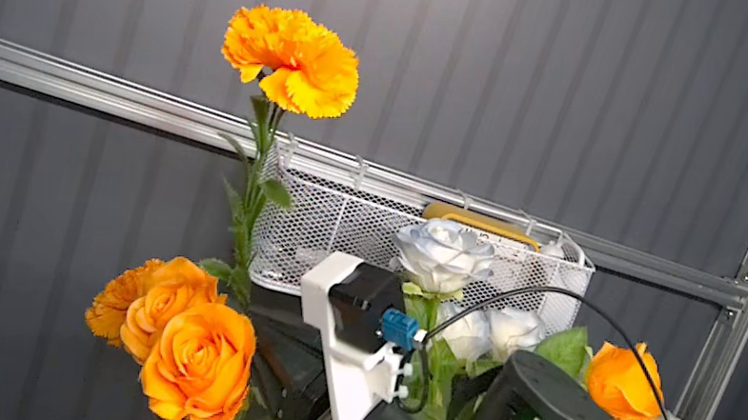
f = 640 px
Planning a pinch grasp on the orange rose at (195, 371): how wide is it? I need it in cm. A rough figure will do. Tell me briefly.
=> The breadth of the orange rose at (195, 371) is about 6 cm.
